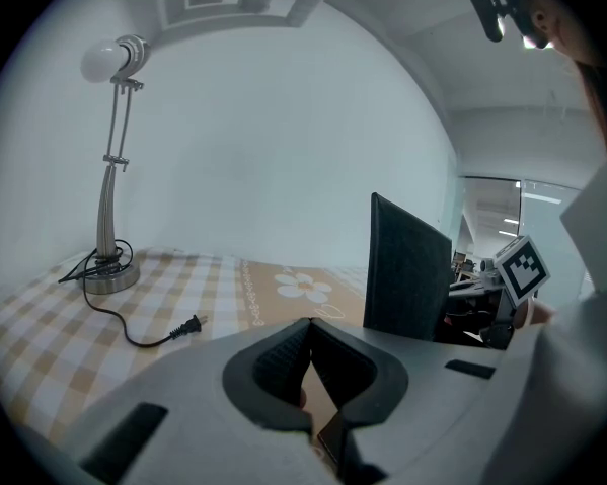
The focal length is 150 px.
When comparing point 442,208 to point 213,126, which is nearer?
point 213,126

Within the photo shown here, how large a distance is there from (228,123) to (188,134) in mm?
129

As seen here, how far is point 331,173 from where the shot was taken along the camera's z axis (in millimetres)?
597

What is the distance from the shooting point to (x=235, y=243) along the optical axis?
0.492 meters

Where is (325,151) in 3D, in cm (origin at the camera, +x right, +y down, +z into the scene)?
(8.8, -37.0, 56.1)

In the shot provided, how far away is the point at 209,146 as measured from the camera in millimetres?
386

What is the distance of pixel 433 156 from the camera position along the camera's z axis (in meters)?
1.019

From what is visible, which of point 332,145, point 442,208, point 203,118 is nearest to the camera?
point 203,118

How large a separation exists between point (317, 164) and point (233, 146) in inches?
12.28

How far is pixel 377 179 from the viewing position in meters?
0.727

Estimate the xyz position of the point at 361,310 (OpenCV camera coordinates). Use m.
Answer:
(0.146, 0.172, 0.352)

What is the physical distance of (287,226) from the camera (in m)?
0.563

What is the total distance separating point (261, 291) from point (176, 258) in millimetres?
280

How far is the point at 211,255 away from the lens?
45.4 centimetres

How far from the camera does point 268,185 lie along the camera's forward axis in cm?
49.8

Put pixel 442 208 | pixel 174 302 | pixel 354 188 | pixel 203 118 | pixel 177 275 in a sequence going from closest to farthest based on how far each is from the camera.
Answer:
1. pixel 174 302
2. pixel 177 275
3. pixel 203 118
4. pixel 354 188
5. pixel 442 208

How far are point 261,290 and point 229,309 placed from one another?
109mm

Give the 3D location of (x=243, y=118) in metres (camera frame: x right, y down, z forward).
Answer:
(-0.199, -0.408, 0.406)

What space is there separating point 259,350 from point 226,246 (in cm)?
48.1

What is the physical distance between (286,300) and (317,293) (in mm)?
106

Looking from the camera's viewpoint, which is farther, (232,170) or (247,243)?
(247,243)

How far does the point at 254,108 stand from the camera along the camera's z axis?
41.1 cm
